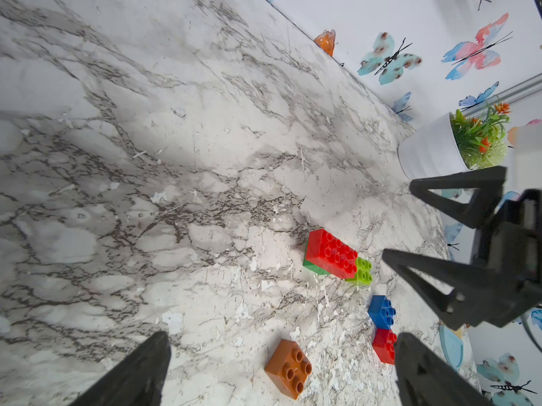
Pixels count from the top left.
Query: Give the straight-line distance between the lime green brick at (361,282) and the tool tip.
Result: I estimate 247 millimeters.
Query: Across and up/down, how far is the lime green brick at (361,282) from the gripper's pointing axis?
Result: Go 109 millimeters to the right and 135 millimeters down.
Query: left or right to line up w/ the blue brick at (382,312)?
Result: Confirmed: right.
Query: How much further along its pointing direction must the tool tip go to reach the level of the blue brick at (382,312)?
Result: About 169 millimeters, forward only.
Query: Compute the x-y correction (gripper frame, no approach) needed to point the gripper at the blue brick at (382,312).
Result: In the end effector's frame, pointing the fingers straight at the blue brick at (382,312) calls for a shift of 143 millimeters to the right and 181 millimeters down.
